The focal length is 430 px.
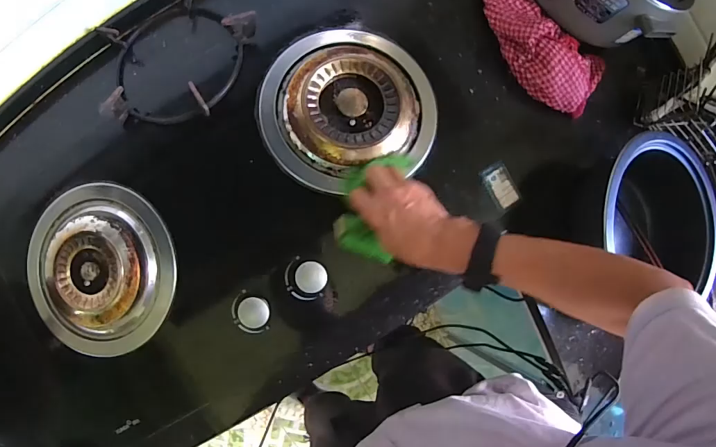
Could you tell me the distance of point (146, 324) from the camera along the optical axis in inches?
19.10

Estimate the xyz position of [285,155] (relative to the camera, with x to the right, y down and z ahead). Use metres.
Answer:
(-0.090, -0.086, 0.528)

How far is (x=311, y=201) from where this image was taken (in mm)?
1122

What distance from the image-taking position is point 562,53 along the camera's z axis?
1.773 feet

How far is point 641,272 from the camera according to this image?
12.24 inches

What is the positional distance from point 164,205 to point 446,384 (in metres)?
1.02

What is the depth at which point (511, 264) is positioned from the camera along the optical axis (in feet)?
1.29

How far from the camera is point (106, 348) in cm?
46.7

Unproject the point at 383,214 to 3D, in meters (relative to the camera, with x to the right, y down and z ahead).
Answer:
(0.027, -0.010, 0.451)

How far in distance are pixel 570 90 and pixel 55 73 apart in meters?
0.75

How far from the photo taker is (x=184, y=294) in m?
1.38

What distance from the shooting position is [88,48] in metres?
0.48

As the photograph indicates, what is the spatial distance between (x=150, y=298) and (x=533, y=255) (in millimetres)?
446

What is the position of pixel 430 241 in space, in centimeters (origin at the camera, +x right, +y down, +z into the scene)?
(7.5, 1.8, 43.9)

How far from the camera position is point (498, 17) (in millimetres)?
565
